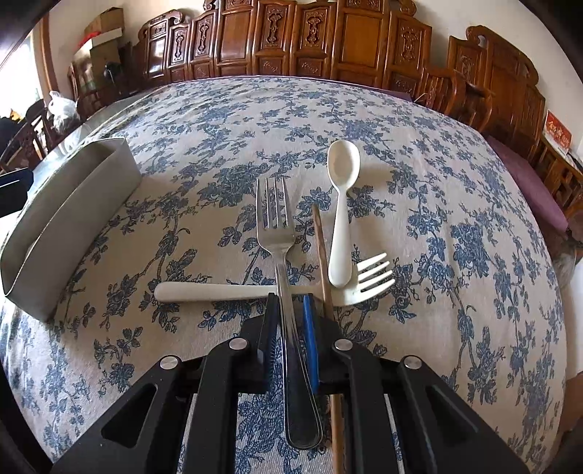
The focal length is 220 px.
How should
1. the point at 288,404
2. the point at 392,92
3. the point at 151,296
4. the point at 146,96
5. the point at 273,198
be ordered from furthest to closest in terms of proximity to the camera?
the point at 392,92 > the point at 146,96 > the point at 273,198 > the point at 151,296 > the point at 288,404

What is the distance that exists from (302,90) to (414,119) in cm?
23.4

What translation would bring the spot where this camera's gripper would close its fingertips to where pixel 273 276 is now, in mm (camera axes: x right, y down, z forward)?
(-11, -17, 13)

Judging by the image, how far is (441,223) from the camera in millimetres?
170

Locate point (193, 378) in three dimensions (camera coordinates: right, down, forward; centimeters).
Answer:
(-3.4, 4.7, 6.4)

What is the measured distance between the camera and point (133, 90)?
116.8 centimetres

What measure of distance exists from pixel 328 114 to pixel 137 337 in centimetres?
36.1

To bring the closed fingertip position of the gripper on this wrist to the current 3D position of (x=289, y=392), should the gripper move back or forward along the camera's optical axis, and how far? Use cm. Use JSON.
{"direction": "back", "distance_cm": 3.0}

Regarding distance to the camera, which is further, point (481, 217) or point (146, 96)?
point (146, 96)

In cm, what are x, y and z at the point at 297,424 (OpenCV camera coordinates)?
(0.4, 9.2, 8.9)

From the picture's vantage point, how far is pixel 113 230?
0.166 m

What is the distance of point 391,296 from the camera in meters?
0.133

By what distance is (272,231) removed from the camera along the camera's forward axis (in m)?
0.163

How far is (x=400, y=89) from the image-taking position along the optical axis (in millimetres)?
809

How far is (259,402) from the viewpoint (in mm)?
97

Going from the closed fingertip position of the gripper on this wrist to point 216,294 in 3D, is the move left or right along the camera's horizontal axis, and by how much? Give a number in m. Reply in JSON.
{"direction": "left", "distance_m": 0.044}

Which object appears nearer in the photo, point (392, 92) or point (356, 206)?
point (356, 206)

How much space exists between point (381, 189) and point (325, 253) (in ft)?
0.320

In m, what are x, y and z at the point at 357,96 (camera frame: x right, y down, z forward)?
(0.143, -0.317, 0.382)

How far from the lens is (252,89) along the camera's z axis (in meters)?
0.402

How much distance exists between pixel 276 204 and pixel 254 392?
0.466ft

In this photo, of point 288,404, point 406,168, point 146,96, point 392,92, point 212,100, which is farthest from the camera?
point 392,92

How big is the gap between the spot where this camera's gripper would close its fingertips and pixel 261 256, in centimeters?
4.2

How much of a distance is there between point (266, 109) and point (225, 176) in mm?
188

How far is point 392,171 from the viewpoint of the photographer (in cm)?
21.4

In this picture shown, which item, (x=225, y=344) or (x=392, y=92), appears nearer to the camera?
(x=225, y=344)

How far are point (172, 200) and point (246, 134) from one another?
13.2 centimetres
